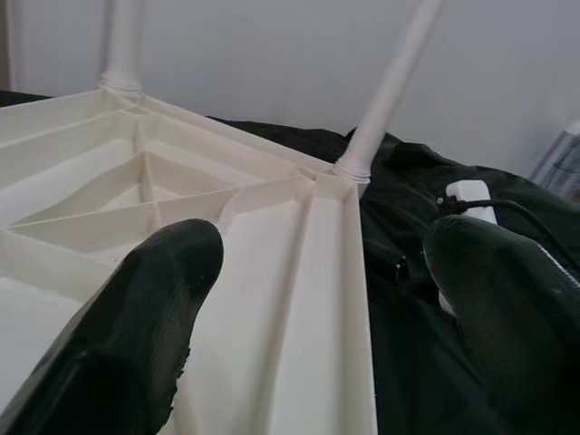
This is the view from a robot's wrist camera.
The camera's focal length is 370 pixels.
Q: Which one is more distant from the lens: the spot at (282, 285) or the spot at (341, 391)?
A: The spot at (282, 285)
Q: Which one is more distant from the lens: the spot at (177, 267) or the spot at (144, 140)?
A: The spot at (144, 140)
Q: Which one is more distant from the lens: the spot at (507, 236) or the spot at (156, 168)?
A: The spot at (156, 168)
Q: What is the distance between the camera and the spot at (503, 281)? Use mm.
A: About 72 mm
